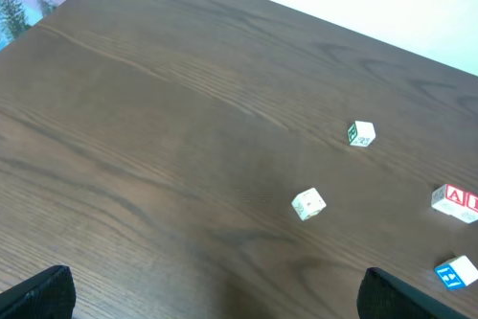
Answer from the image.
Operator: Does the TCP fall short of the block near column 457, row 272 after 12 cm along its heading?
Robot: yes
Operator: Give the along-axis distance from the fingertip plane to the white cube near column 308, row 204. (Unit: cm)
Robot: 29.3 cm
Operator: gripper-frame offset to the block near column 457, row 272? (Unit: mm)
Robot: 313 mm right / 218 mm down / 229 mm forward
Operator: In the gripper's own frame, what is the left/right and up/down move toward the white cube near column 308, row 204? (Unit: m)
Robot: 0.130 m right / 0.155 m down
